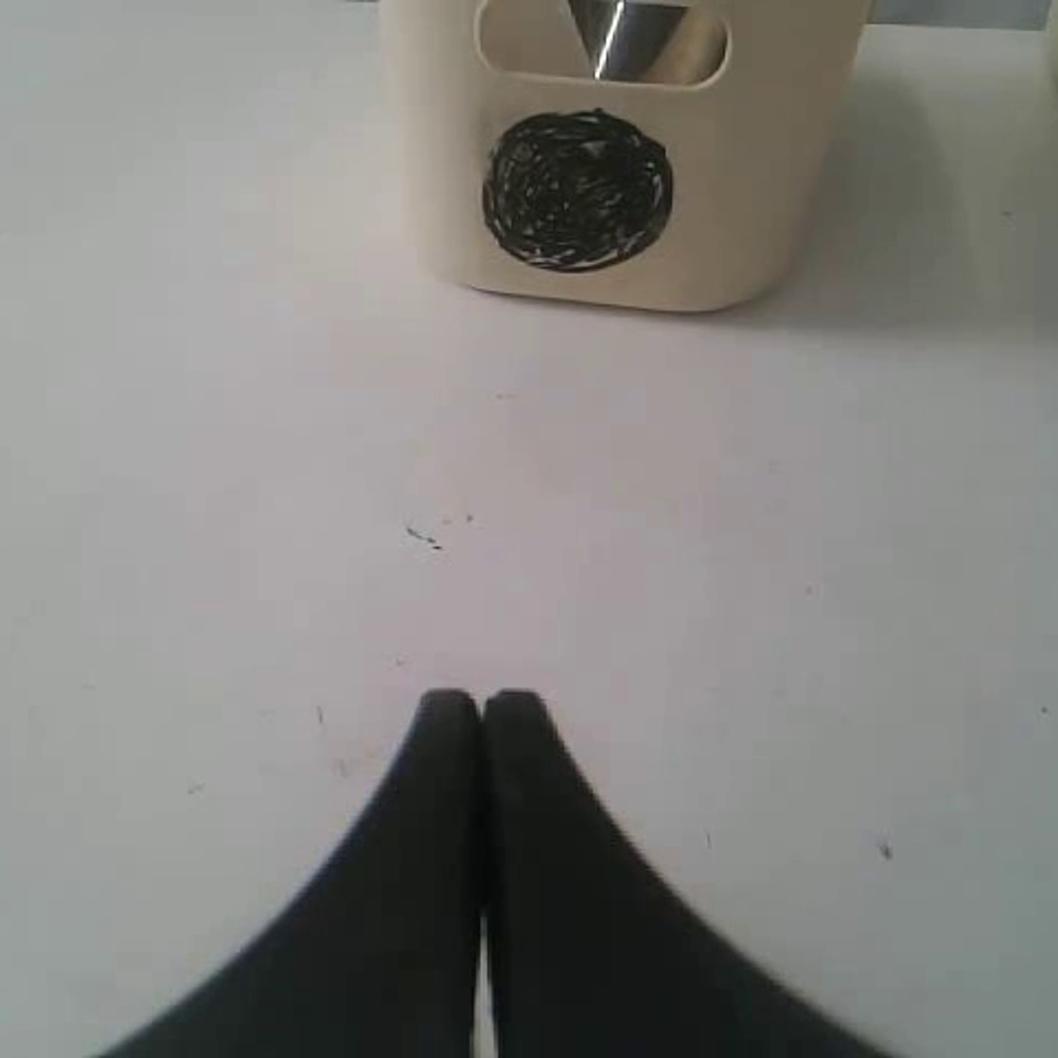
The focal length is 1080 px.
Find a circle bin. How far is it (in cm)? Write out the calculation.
Position in the image: (613, 153)
Edges: (402, 155), (823, 155)
Size in the image = 823 - 402 = 421 px
Actual size ≈ 14.9 cm
Distance from the camera = focal length × actual size / size in the image = 1080 × 14.9 / 421 = 38.2 cm
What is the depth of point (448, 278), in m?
0.433
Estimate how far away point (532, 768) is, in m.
0.097
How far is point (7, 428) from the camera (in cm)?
37.0
